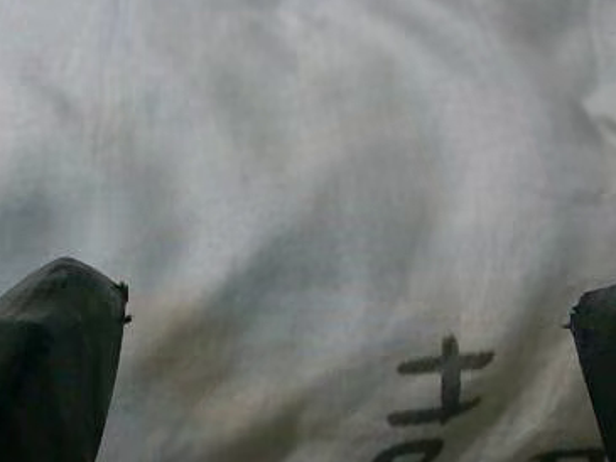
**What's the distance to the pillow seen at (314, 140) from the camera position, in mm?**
Around 140 millimeters.

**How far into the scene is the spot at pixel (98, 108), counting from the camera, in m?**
Around 0.140 meters.

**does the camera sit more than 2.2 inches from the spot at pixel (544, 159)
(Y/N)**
Y.

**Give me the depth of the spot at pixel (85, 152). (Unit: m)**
Around 0.135 meters.

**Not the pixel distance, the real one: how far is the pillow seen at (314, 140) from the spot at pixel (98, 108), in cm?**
Around 4.4 centimeters.

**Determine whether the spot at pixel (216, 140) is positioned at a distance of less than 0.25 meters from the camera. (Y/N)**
Y.

